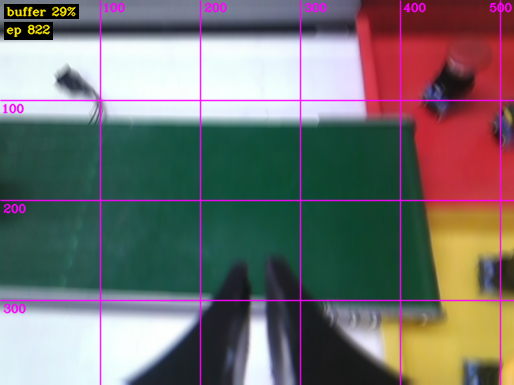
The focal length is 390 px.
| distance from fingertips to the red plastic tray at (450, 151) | 0.32 metres |
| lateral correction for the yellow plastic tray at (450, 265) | right |
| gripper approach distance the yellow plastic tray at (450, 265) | 0.18 metres |
